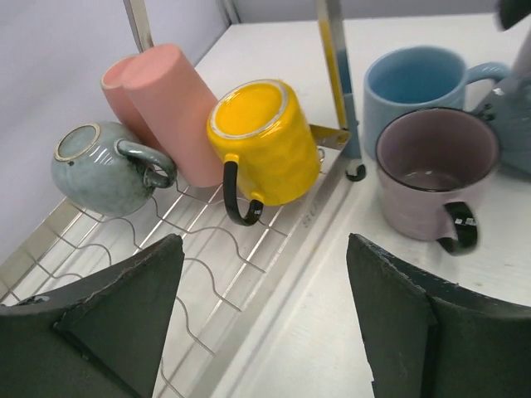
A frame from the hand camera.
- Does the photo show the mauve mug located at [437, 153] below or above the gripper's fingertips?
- In the photo, the mauve mug located at [437, 153] is above the gripper's fingertips.
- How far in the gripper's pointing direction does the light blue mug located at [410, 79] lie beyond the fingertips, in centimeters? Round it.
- 23 cm or so.
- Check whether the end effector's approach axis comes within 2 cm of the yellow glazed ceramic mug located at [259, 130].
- Nope
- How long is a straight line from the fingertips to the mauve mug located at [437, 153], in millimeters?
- About 239 mm.
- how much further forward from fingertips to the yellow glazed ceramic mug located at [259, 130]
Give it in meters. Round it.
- Roughly 0.12 m ahead of the tips.
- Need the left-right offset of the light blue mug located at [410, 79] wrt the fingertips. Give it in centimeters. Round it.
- That's 15 cm to the right.
